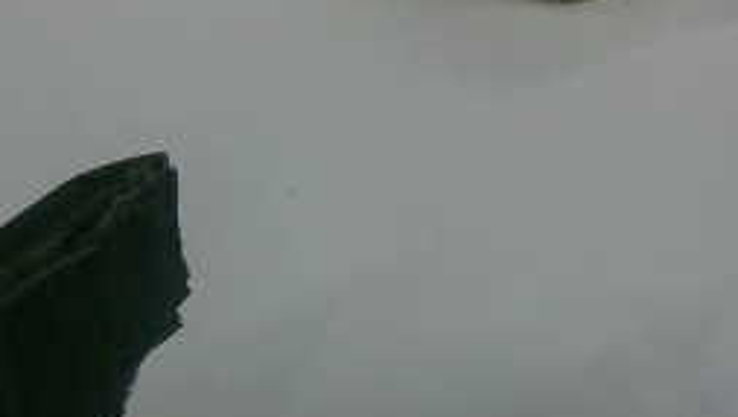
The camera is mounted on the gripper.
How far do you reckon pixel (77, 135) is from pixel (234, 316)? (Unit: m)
About 0.110 m.
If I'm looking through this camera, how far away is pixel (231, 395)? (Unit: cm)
About 16.3 cm.
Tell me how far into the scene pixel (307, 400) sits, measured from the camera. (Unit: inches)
About 6.3 in.
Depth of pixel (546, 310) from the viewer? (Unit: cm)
About 17.1 cm.
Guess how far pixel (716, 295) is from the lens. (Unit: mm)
About 169 mm.
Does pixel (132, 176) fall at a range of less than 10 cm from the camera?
Yes.
